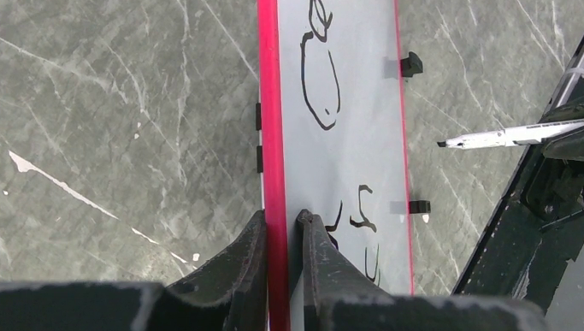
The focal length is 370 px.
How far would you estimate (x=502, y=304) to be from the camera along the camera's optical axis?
33 millimetres

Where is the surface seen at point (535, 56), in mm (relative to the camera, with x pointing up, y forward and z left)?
(140, 461, -312)

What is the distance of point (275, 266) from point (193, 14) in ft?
1.017

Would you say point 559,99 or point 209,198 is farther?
point 559,99

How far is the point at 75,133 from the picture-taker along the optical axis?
326 mm

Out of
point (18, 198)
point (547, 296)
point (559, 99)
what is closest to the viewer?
point (18, 198)

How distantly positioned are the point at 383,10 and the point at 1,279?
0.371 m

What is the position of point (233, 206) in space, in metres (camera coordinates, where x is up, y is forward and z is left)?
(-0.039, 0.352, 0.056)

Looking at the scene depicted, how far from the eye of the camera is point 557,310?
42.6 centimetres

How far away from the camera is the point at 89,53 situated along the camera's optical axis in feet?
1.099

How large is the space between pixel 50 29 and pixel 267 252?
12.87 inches

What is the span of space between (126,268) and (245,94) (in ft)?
0.632

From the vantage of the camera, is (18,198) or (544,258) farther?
(544,258)

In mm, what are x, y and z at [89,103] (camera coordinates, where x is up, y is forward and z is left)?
(55, 331, 178)

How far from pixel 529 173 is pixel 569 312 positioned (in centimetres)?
17.9

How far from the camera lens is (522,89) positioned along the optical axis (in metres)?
0.450

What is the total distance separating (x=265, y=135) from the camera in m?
0.130

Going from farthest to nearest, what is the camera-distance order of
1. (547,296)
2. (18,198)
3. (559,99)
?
(559,99), (547,296), (18,198)

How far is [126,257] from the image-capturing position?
0.325m

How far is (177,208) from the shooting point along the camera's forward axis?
0.339 meters

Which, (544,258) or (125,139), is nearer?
(125,139)

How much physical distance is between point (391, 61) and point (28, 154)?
0.310 meters

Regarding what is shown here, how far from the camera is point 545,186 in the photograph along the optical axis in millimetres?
432
